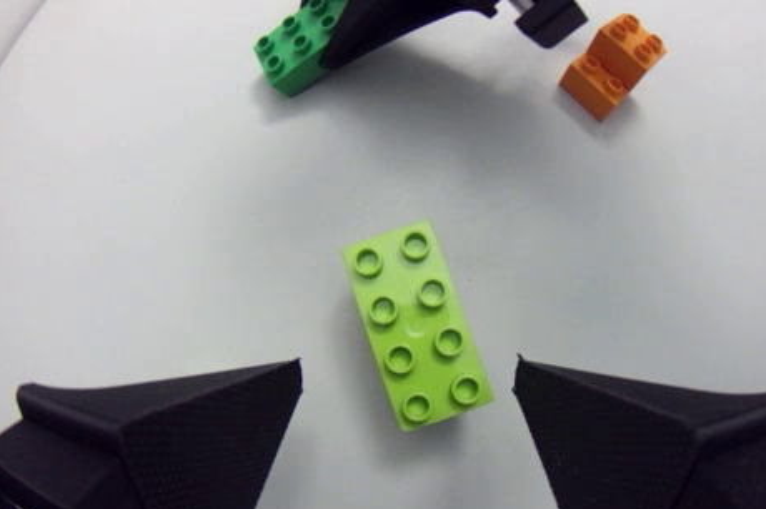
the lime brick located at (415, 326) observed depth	5 in
